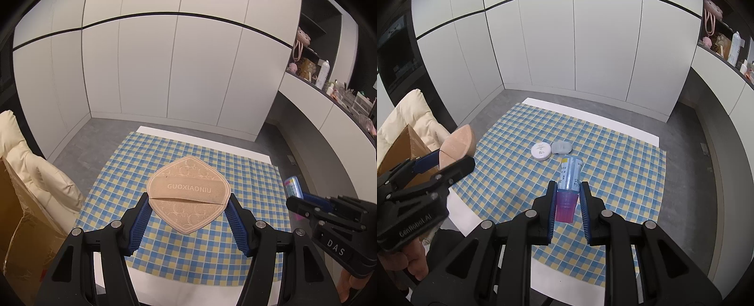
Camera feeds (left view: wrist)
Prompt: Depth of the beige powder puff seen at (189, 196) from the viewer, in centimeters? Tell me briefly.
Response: Its depth is about 10.7 cm.

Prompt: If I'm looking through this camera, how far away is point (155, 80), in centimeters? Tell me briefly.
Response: Depth: 104.0 cm.

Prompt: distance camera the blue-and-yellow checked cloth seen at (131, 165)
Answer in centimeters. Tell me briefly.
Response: Somewhere near 41.0 cm.

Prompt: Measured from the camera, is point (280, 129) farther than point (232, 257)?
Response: Yes.

